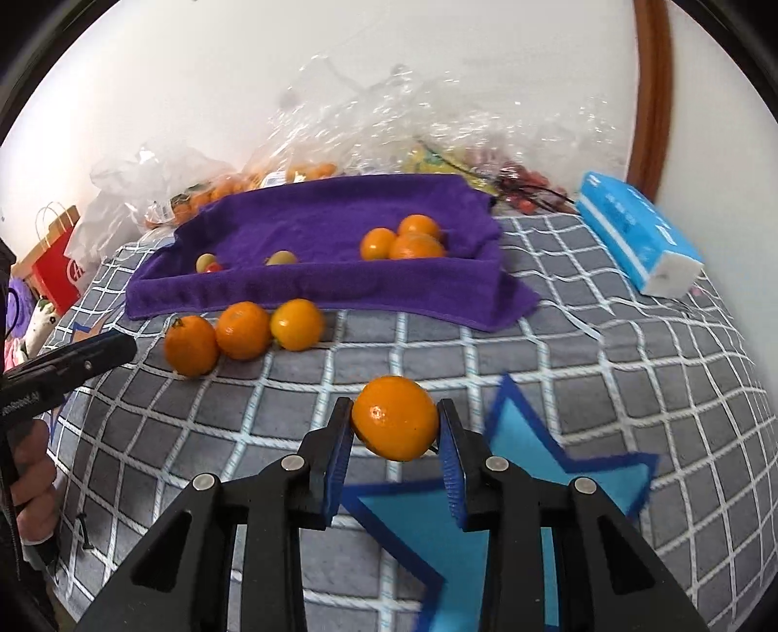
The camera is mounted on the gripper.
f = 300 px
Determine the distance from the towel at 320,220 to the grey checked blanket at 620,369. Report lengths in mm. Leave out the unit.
324

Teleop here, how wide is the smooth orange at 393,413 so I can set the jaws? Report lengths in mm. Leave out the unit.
32

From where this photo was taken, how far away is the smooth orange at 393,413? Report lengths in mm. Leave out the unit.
101

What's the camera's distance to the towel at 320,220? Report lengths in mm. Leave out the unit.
323

